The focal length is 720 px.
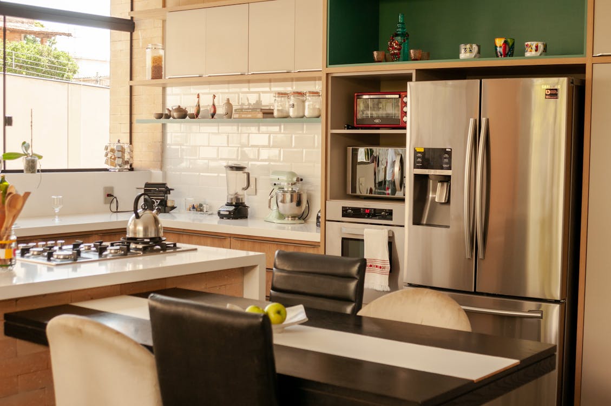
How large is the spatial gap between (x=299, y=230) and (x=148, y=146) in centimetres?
216

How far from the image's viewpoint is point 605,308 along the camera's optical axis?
3.78 metres

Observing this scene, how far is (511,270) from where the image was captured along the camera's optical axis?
3.88 meters

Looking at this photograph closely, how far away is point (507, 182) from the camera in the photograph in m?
3.86

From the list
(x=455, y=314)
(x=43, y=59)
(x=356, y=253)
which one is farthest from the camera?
(x=43, y=59)

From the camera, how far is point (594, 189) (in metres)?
3.78

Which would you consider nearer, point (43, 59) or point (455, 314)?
point (455, 314)

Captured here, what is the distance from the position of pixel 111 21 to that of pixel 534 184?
4.00 m

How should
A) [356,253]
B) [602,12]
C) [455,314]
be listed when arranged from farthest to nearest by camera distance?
[356,253]
[602,12]
[455,314]

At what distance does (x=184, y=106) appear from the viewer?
6.01m

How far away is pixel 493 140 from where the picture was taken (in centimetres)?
388

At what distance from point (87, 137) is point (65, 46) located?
81 centimetres

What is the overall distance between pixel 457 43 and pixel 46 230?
2.96 m

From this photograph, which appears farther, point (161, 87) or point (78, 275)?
point (161, 87)

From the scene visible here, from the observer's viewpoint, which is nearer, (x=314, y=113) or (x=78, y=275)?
(x=78, y=275)

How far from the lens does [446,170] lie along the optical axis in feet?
13.2

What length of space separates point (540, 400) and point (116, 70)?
4452 mm

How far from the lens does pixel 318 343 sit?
2.15 metres

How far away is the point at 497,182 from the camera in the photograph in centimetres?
388

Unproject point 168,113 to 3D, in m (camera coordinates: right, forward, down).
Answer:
(-1.12, 5.86, -0.72)

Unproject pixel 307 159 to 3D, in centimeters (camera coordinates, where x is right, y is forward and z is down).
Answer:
(1, 534, -32)

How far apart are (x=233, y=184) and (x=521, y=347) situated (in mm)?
3629

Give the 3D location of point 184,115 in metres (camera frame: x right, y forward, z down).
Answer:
(-0.96, 5.72, -0.69)
